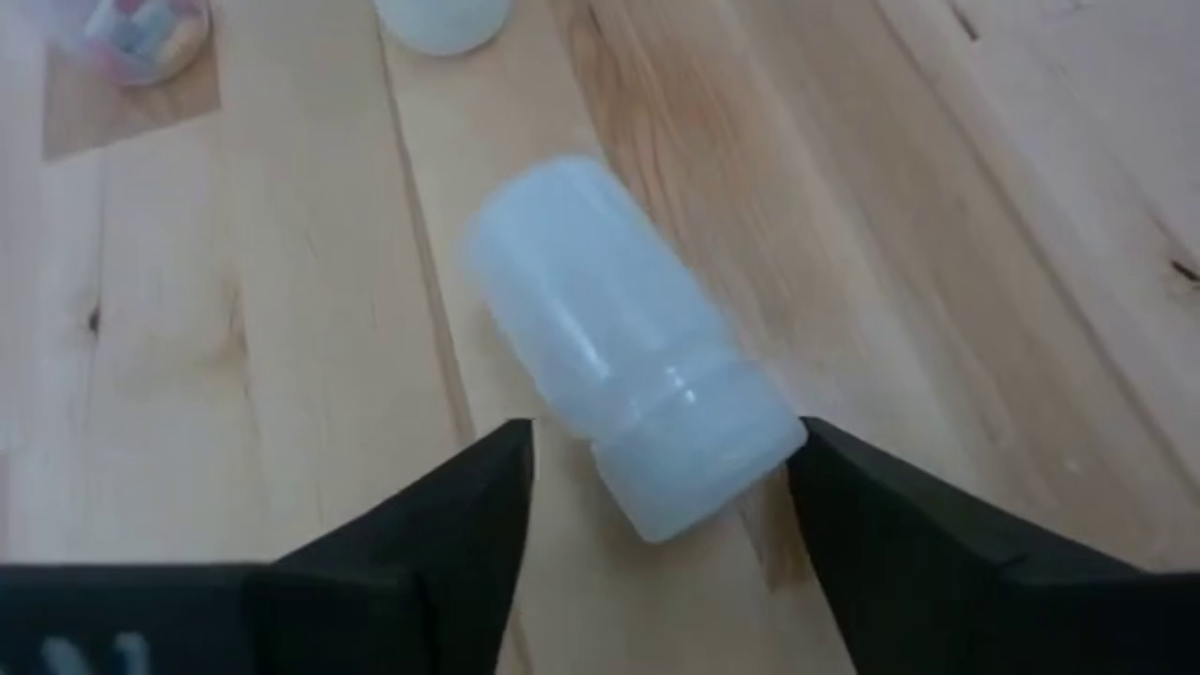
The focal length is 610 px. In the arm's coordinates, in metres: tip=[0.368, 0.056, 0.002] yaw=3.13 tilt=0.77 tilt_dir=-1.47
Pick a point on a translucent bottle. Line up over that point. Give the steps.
Translucent bottle: at (135, 38)
Spot straight below the gripper: (666, 445)
Offset right in the image ≈ -0.126 m
Offset up in the image ≈ 0.100 m
Image right, in the arm's axes = (cos(yaw), sin(yaw)) = (cos(3.13), sin(3.13)) = (-1.000, 0.012)
Image up, in the arm's axes = (-sin(yaw), cos(yaw)) = (-0.012, -1.000)
Move = offset right × image right + offset up × image up = -0.126 × (-1.000, 0.012) + 0.100 × (-0.012, -1.000) = (0.125, -0.102) m
Target = tip + move = (0.368, 0.056) + (0.125, -0.102) = (0.493, -0.046) m
Length of the move = √(0.125² + (-0.102)²) = 0.161 m
Lined up before the move (within 0.02 m)? 0.161 ≥ 0.02, so no
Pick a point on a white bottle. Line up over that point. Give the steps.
White bottle: at (443, 27)
Spot straight below the gripper: (666, 445)
Offset right in the image ≈ -0.050 m
Offset up in the image ≈ 0.099 m
Image right, in the arm's axes = (cos(yaw), sin(yaw)) = (cos(3.13), sin(3.13)) = (-1.000, 0.012)
Image up, in the arm's axes = (-sin(yaw), cos(yaw)) = (-0.012, -1.000)
Move = offset right × image right + offset up × image up = -0.050 × (-1.000, 0.012) + 0.099 × (-0.012, -1.000) = (0.049, -0.100) m
Target = tip + move = (0.368, 0.056) + (0.049, -0.100) = (0.417, -0.044) m
Length of the move = √(0.049² + (-0.100)²) = 0.111 m
Lined up before the move (within 0.02 m)? 0.111 ≥ 0.02, so no
